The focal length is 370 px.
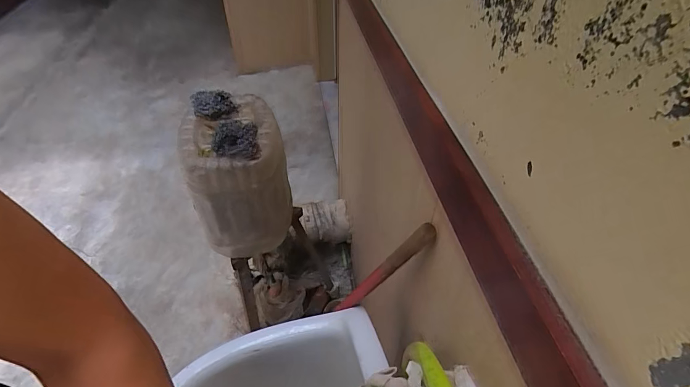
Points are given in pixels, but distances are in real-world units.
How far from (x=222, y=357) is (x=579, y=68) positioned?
645 mm

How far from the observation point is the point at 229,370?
0.626 metres

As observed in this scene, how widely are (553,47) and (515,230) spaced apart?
126 millimetres

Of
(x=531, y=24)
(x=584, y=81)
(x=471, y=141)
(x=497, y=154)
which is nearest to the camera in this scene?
(x=584, y=81)

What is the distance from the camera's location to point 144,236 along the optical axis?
5.054 ft

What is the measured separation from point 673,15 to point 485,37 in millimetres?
155

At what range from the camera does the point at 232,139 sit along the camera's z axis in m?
0.630

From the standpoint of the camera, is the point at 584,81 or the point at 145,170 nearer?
the point at 584,81

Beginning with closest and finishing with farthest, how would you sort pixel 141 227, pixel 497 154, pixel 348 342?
1. pixel 497 154
2. pixel 348 342
3. pixel 141 227

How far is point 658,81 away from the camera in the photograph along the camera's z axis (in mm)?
161

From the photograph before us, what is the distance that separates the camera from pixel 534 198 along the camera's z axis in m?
0.260

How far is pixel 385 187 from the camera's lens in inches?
70.08

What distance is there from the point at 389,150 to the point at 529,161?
1403 mm

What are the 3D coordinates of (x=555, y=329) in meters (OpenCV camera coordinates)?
(0.124, 0.080, 0.220)

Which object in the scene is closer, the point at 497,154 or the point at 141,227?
the point at 497,154

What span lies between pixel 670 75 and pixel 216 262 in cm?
131.1

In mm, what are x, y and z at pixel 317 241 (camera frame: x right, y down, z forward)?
(-91, 160, 1234)

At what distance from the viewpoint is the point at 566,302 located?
0.768ft

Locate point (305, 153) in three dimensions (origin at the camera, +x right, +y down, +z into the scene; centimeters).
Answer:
(-17.8, -18.4, 169.9)

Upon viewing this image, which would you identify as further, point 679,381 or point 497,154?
point 497,154

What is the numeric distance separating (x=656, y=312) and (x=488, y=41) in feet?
0.705

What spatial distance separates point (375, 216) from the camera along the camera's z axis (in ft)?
6.122

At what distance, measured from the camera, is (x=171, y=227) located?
4.900 ft
